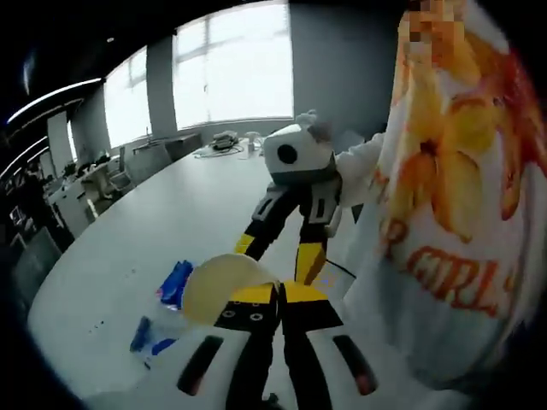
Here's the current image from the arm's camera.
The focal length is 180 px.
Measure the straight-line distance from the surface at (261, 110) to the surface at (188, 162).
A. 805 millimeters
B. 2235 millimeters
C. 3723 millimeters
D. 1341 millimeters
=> D
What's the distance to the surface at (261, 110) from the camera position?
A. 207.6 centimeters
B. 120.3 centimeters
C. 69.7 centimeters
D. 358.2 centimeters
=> A
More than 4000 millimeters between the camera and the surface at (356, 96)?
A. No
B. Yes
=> A
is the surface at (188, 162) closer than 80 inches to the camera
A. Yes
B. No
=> A
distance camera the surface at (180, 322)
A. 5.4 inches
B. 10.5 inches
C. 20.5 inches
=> B
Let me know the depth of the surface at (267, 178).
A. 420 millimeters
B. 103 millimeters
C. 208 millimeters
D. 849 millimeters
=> D
